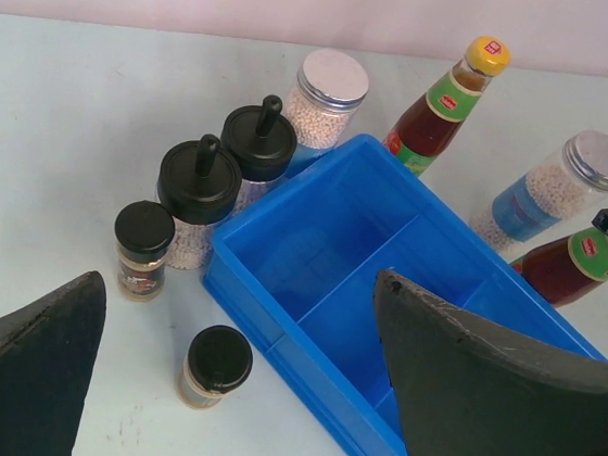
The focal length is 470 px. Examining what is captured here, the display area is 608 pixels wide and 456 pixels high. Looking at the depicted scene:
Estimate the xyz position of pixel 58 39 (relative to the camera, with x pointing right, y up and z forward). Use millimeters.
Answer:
(-276, 213, 491)

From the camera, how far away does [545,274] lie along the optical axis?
0.420m

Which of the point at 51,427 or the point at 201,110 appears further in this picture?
the point at 201,110

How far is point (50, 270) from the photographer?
37.2 centimetres

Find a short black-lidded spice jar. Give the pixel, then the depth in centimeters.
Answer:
(215, 365), 28.3 centimeters

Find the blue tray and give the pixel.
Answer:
[291, 315]

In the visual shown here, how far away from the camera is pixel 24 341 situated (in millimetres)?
88

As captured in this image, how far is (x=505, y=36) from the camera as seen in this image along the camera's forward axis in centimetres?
69.1

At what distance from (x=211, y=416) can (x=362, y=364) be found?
141 millimetres

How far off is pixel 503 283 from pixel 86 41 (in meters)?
0.498

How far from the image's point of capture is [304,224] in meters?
0.472

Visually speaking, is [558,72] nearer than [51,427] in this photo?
No

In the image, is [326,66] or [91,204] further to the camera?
[91,204]

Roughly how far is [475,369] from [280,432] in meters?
0.324

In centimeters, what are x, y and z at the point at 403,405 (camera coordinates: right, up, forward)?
(2.6, -4.7, 12.7)

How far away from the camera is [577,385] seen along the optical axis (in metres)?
0.065

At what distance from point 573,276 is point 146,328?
1.150 feet

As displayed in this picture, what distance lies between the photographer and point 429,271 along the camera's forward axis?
1.561 feet

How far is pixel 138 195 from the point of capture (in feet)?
1.423
